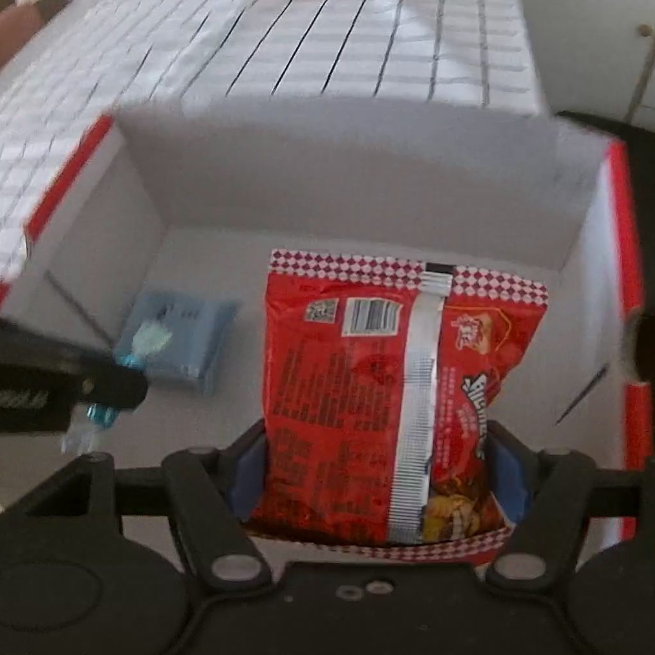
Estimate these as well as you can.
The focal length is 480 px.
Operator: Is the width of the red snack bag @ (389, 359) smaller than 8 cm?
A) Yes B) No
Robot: A) Yes
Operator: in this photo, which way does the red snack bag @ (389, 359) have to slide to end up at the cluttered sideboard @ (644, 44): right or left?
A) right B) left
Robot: A) right
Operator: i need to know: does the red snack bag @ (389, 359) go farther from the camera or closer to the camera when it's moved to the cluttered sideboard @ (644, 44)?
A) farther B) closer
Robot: A) farther
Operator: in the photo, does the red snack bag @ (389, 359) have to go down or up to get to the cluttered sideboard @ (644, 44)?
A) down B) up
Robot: B) up
